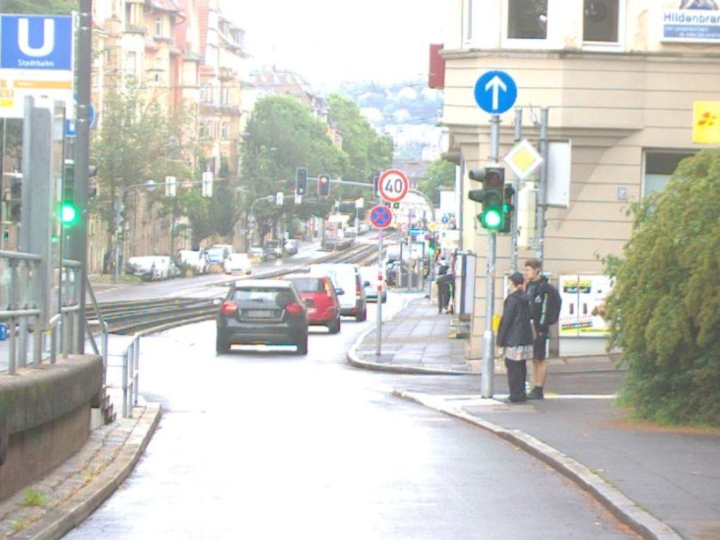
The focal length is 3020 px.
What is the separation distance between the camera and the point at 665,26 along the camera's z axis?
51.4m

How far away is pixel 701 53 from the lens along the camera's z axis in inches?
2027

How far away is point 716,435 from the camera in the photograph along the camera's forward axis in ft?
102

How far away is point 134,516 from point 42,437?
43.2 inches

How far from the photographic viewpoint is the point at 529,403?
3829 cm

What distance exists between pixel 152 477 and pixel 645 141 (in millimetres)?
28077

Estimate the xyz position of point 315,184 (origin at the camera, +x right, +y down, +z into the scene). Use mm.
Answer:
(-788, -1514, 53725)

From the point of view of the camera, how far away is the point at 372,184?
53.6m

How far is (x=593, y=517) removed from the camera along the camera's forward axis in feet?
70.3

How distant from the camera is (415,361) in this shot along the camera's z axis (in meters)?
50.7

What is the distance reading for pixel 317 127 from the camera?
2112 inches

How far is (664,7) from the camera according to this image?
169 feet

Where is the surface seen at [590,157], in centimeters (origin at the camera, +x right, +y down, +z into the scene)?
(333, -162, 4378)

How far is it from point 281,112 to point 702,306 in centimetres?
2202

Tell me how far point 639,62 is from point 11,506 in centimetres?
3284

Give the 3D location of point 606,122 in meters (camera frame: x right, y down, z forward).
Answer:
(4.18, -2.50, 51.15)
